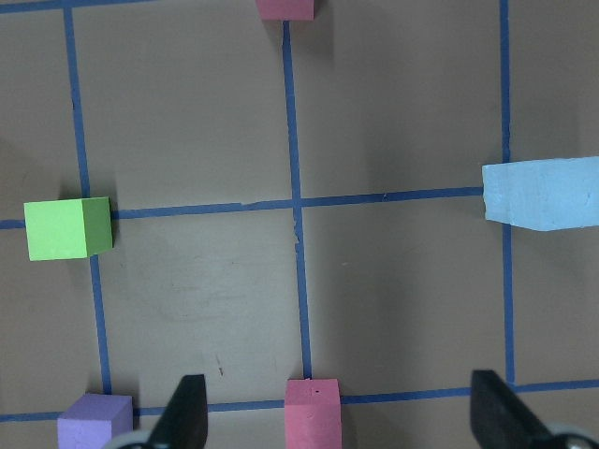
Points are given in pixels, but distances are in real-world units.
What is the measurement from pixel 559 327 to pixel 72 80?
626 mm

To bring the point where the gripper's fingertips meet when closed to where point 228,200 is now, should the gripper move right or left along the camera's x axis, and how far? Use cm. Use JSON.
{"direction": "left", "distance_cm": 9.6}

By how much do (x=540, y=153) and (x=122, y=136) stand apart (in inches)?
18.61

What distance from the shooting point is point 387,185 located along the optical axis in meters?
0.494

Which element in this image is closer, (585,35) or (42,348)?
(585,35)

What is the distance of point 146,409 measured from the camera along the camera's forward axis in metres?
0.520

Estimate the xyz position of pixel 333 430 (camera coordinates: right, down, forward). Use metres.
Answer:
(0.033, 0.215, 0.456)

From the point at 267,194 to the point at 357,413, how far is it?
28.3 cm

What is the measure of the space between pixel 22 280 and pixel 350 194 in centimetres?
39.5

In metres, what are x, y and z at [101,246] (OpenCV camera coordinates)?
(-0.219, 0.022, 0.475)

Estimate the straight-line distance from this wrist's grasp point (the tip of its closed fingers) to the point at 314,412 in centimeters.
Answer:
32.6

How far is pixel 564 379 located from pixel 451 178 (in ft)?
0.909

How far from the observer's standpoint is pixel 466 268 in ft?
1.648

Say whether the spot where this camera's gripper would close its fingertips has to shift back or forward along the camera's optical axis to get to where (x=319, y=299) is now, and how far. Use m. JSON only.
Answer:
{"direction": "forward", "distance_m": 0.346}

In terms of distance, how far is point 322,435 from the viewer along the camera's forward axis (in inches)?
17.96

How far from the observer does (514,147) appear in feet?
1.604

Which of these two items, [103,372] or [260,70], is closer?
[260,70]

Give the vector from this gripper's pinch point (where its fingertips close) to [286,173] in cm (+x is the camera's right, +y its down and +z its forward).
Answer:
(-3.0, -11.7, 33.2)

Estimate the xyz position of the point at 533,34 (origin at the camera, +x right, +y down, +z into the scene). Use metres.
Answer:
(0.256, -0.212, 0.477)

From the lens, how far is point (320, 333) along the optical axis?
0.510m

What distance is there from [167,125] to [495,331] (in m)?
0.447

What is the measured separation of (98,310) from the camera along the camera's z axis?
0.509 metres

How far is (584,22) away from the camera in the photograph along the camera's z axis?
47.5 cm

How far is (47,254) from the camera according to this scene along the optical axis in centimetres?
44.4
